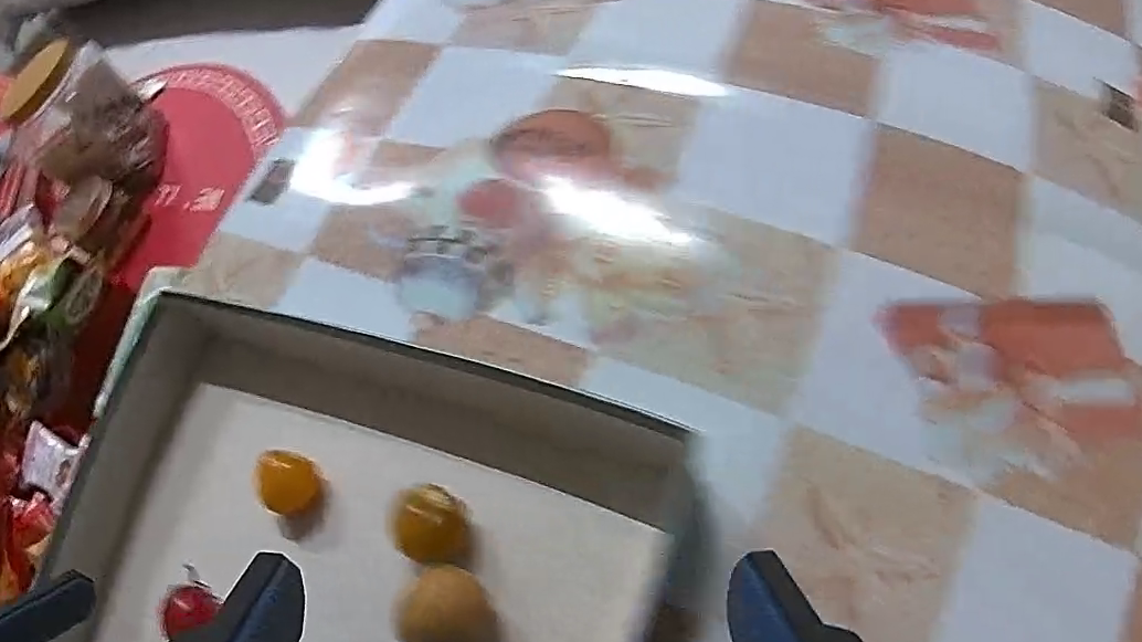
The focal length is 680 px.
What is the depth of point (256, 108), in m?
0.64
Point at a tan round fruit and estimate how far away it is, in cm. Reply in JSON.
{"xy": [441, 611], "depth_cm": 17.5}
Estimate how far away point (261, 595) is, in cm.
10.0
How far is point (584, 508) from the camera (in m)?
0.20
